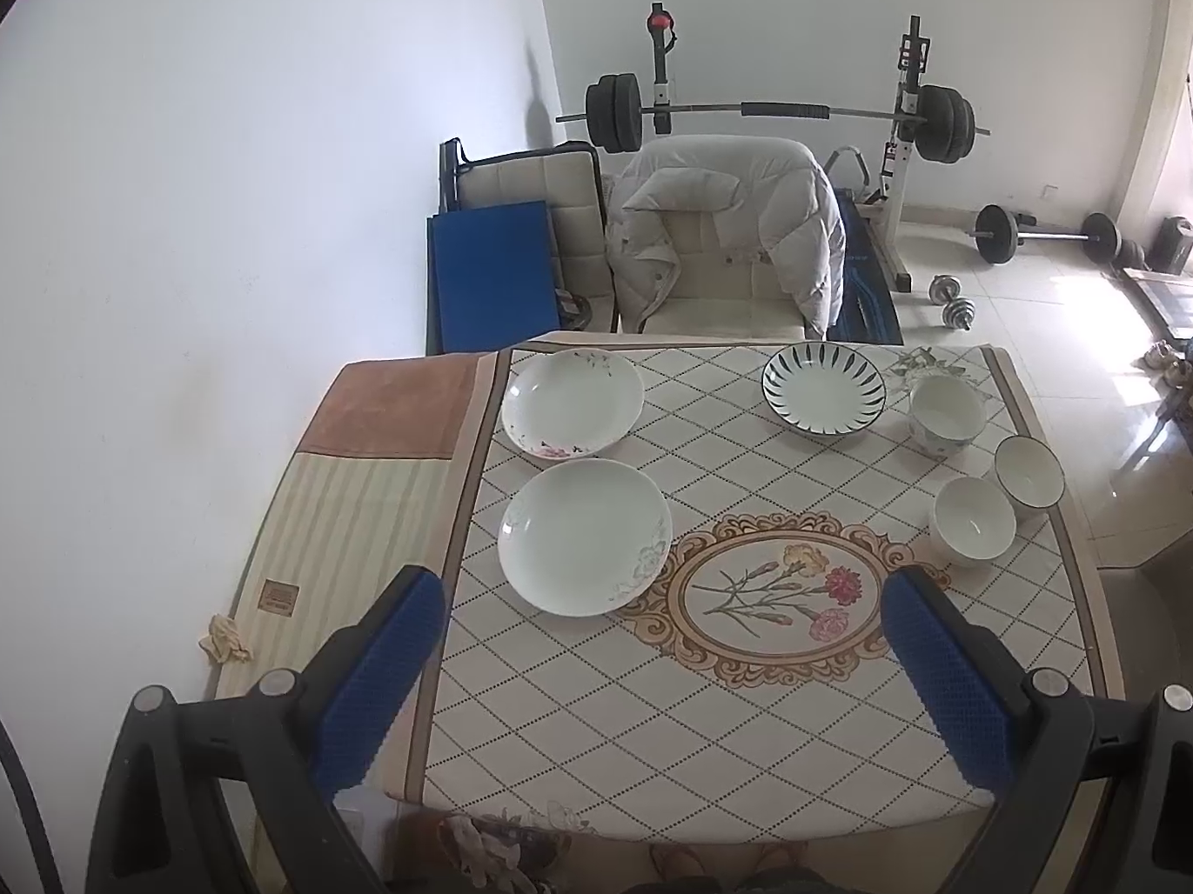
Prompt: Could a parallel gripper set to 0.1 meters close around the pink-flowered plate located at (572,403)? Return a boolean.
Response: false

Prompt: Who is nearer to the camera, the table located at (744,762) or the striped plate located at (824,385)?
Response: table

Prompt: how far away is the pink-flowered plate located at (572,403) from the camera in this shot
Report lengths in m. Leave out the unit.
Response: 0.78

